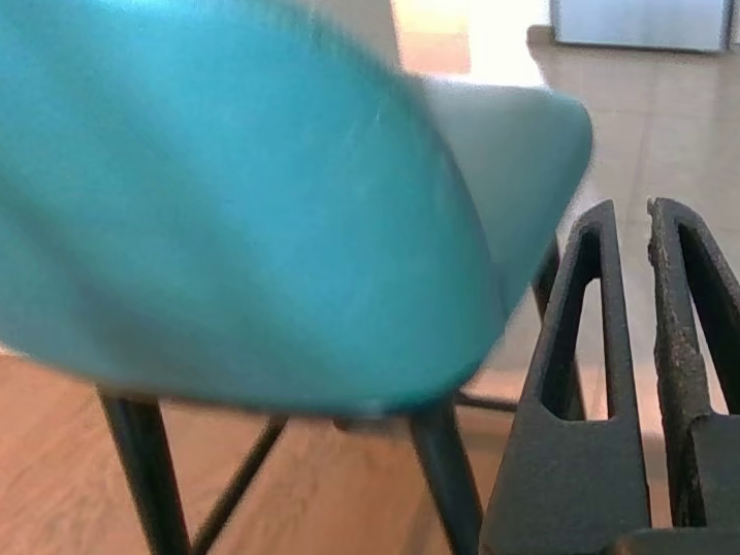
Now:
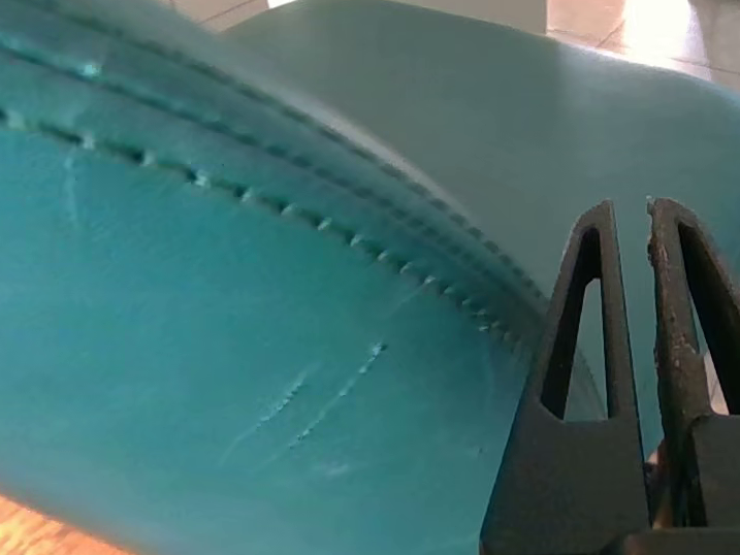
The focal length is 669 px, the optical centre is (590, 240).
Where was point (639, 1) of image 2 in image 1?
[486, 62]
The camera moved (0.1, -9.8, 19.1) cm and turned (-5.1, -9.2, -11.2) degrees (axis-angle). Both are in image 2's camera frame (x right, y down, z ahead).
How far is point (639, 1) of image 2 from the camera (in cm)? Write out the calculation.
Match in image 1: (486, 62)
Lens distortion: small
Corrected for the turn = (486, 62) rotated by (5.1, 9.2, 11.2) degrees = (635, -8)
Parallax in y = -8 − 1 = -9 px, too small to triangulate
Estimated depth ≈ 204.4 cm
